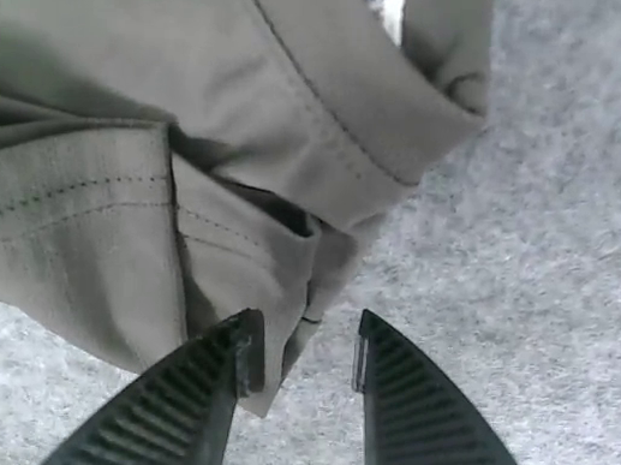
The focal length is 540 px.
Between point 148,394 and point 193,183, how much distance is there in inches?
2.02

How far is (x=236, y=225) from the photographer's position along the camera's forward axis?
131mm

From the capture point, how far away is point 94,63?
118 mm

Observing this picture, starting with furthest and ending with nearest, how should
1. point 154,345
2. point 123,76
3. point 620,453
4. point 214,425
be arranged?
1. point 620,453
2. point 154,345
3. point 123,76
4. point 214,425

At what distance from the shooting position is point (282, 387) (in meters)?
0.18

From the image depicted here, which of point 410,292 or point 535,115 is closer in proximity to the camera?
point 535,115

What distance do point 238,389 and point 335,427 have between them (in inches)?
3.15

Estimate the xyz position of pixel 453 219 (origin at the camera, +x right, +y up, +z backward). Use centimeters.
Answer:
(3.7, 0.3, -14.0)

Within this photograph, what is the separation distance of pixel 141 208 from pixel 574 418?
0.486ft

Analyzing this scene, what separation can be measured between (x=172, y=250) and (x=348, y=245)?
0.04 meters

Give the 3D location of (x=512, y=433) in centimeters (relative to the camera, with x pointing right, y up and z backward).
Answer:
(6.7, -6.7, -18.0)

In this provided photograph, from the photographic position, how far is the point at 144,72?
11.8cm

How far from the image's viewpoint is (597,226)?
0.452ft

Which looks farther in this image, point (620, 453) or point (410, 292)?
point (620, 453)

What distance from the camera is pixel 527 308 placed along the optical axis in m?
0.15

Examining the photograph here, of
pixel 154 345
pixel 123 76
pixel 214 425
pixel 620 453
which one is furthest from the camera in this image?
pixel 620 453

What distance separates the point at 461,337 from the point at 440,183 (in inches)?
2.02

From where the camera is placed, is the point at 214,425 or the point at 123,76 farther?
the point at 123,76

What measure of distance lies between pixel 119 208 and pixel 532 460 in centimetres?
15.9

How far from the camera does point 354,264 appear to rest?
14.3 cm

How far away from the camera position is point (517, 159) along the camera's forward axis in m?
0.13

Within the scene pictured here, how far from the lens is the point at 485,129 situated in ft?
0.42

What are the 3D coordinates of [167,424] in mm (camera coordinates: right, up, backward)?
(-24, -33, -92)
